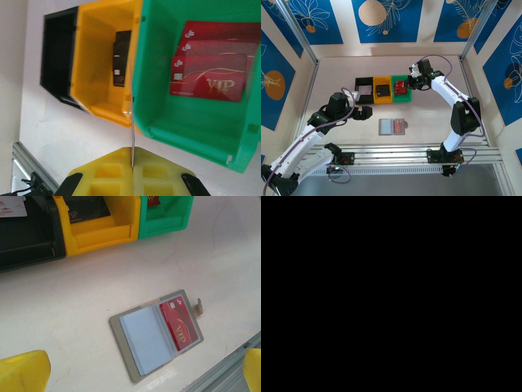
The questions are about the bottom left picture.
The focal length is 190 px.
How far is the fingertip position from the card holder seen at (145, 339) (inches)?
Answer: about 8.6 in
